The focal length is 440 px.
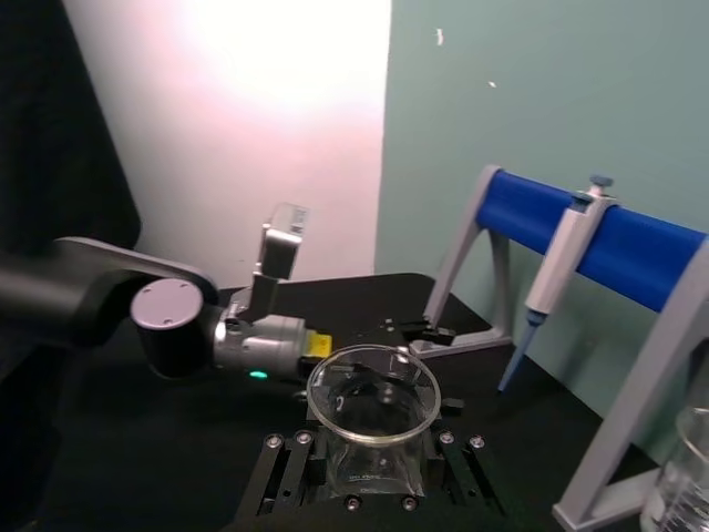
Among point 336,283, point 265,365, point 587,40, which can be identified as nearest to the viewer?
point 265,365

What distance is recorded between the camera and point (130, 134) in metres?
0.91

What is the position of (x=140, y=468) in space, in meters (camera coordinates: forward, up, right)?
(0.423, -0.198, -0.207)

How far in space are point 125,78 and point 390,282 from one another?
0.67 meters

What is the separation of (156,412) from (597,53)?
0.65 metres

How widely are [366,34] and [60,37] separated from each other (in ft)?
1.94

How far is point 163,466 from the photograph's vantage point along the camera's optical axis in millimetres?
426

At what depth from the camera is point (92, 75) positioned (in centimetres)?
85.5

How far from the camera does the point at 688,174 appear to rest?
1.367ft

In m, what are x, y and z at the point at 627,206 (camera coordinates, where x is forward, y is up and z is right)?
(0.479, 0.066, 0.305)

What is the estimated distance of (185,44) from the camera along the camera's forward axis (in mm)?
877

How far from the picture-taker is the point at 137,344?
0.62m

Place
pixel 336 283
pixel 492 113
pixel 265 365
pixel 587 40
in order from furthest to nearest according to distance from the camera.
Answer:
pixel 336 283
pixel 492 113
pixel 587 40
pixel 265 365

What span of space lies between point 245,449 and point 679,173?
0.52 meters

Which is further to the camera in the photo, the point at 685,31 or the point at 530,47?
the point at 530,47

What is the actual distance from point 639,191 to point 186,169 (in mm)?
861

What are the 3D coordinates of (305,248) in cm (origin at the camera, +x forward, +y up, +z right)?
(113.5, 4.5, -12.0)

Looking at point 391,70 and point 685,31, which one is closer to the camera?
point 685,31

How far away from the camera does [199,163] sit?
0.98 meters

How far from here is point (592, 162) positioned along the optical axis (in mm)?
517

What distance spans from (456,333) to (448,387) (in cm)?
14.9

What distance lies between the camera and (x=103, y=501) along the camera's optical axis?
38.8 cm

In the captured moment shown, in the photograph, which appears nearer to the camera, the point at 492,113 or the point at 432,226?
the point at 492,113
